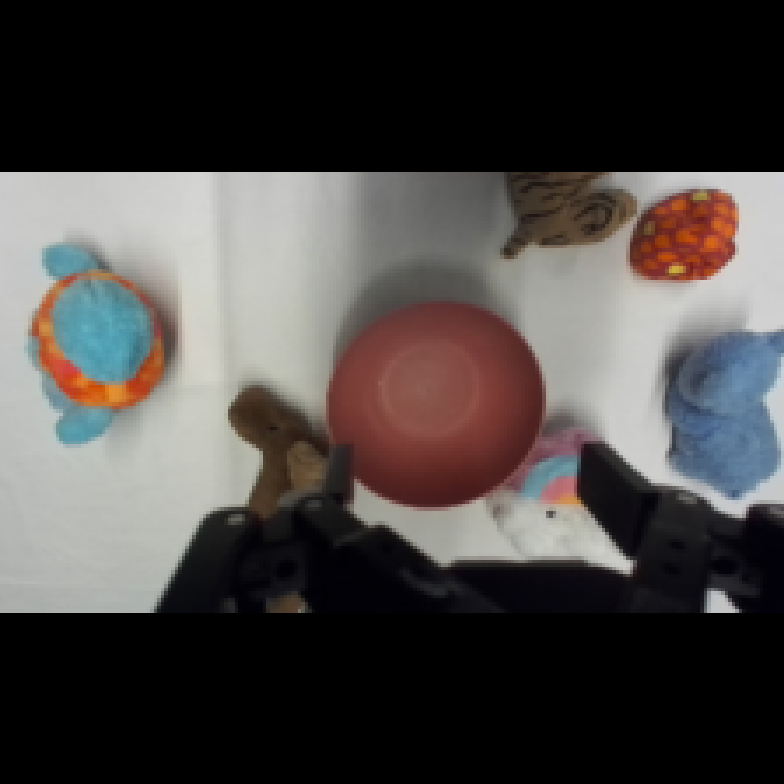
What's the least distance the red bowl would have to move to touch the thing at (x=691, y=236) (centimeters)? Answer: 11.2
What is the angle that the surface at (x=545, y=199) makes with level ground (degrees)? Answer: 42
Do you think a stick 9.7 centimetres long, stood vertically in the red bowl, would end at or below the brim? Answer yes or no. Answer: No.
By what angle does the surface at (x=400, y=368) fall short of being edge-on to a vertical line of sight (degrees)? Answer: 87
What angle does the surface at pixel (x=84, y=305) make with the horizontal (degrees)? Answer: 15
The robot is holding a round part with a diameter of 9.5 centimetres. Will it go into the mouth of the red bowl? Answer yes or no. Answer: Yes.
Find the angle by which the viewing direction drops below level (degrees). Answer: 74
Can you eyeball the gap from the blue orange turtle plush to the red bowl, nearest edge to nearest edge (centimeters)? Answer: 14.3
